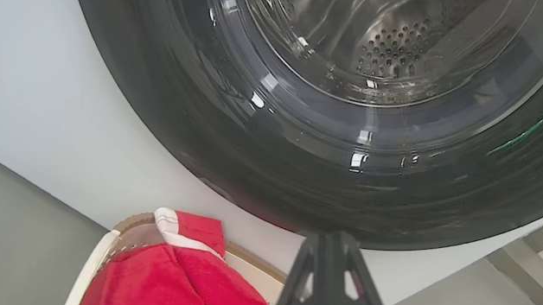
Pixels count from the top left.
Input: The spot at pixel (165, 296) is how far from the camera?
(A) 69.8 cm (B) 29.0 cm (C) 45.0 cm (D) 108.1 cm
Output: C
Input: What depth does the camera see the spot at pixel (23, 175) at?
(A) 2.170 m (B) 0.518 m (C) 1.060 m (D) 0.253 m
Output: B
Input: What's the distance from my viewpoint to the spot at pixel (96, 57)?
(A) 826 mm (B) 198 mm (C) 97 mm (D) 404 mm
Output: D
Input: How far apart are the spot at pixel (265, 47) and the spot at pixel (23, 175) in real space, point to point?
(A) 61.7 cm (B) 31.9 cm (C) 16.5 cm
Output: B
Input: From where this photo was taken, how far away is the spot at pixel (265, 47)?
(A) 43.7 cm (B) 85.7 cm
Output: A
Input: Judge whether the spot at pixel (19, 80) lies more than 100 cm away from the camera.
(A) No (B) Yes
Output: A
